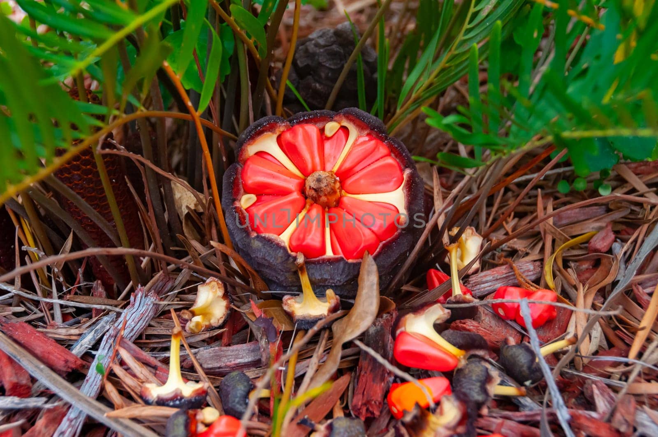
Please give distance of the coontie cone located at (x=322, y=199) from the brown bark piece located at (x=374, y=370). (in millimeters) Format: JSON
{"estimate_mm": 54}
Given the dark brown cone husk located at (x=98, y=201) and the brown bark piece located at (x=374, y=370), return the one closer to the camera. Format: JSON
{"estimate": "brown bark piece"}
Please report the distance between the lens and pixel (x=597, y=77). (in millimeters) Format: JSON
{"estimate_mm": 165}
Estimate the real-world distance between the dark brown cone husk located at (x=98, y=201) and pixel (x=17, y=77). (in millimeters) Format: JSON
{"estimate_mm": 79}
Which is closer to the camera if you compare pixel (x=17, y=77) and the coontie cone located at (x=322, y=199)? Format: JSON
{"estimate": "pixel (x=17, y=77)"}
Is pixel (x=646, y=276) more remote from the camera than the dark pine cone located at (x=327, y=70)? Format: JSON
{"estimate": false}
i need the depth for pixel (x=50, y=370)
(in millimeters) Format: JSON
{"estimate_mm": 190}
